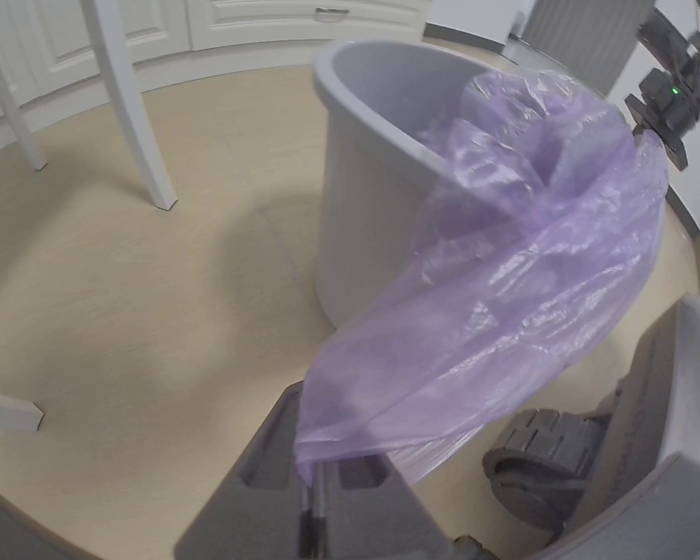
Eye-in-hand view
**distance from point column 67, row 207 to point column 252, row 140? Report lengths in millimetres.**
around 350mm

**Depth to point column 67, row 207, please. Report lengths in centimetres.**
around 27.1cm

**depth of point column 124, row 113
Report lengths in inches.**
around 7.1in

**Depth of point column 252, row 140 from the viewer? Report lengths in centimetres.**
around 42.2cm

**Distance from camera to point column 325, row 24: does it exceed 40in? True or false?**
false

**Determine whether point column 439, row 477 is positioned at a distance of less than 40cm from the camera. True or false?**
true

